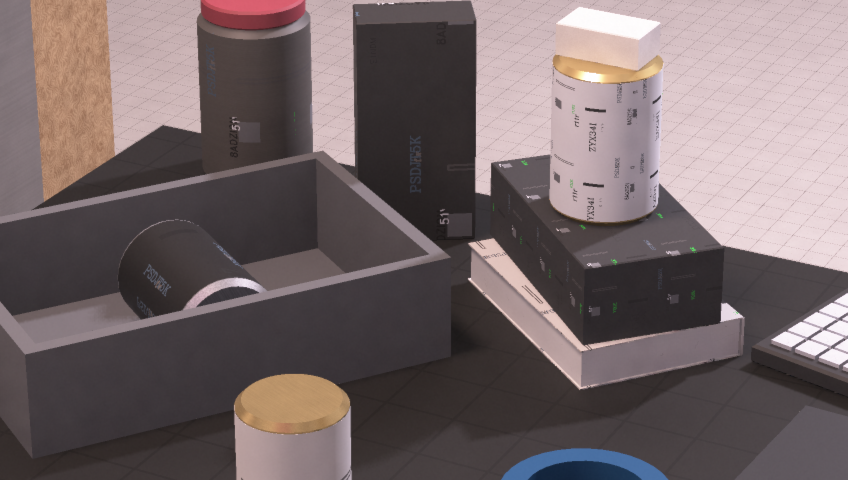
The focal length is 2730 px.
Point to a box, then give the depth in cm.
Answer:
(418, 111), 197.8 cm

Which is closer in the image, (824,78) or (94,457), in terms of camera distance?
(94,457)

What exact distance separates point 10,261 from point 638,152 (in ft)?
1.45

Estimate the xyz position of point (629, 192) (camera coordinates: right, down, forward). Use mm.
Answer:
(138, -32, 1831)

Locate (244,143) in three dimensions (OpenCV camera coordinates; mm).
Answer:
(-137, -73, 2081)

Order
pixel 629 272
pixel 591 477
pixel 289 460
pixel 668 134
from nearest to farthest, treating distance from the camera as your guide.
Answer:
1. pixel 289 460
2. pixel 591 477
3. pixel 629 272
4. pixel 668 134

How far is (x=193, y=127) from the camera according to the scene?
391.3 cm

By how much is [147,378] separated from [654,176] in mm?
369

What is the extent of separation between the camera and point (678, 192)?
3.71 metres

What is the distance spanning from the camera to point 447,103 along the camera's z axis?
6.486 ft

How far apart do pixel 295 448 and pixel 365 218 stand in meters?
0.41

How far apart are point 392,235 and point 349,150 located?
1964 mm

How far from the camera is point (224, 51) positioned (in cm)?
205.4

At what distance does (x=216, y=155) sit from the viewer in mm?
2098

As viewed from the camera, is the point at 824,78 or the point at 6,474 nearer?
the point at 6,474

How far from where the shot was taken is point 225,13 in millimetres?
2044

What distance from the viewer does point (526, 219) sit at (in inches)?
74.13

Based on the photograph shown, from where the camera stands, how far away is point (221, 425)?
1.77m
